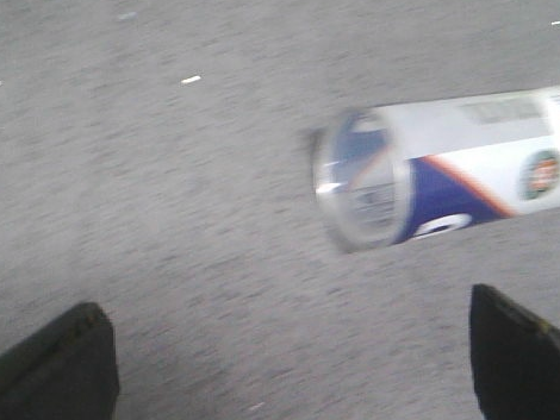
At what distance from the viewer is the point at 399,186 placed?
27.1cm

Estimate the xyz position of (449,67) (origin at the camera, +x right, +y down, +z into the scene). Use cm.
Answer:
(11.8, -10.0, 40.5)

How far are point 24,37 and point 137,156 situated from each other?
8.5 cm

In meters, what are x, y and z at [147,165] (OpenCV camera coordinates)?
(-0.068, -0.023, 0.301)

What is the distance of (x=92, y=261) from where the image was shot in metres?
0.27

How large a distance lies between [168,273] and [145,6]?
160mm

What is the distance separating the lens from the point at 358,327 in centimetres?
30.6

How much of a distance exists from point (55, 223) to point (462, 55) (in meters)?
0.30

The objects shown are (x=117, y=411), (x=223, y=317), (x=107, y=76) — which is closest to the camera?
(x=117, y=411)

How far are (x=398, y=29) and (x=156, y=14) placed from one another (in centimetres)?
16.6

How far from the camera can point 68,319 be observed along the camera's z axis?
98mm

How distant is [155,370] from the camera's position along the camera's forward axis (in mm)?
264

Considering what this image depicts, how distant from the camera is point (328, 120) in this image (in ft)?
1.16

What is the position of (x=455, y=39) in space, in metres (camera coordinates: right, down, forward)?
(0.126, -0.122, 0.418)

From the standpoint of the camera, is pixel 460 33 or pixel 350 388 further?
pixel 460 33

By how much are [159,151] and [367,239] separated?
0.12 meters

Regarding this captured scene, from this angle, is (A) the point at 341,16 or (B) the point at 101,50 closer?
(B) the point at 101,50

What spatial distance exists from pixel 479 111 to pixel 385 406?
0.514 feet

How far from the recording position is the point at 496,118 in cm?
29.5

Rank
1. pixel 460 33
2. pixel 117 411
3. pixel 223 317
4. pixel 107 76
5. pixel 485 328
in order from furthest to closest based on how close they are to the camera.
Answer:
1. pixel 460 33
2. pixel 107 76
3. pixel 223 317
4. pixel 117 411
5. pixel 485 328

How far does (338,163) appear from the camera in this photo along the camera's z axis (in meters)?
0.32

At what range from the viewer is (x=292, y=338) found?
0.956 ft

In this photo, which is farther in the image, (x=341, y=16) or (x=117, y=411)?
(x=341, y=16)
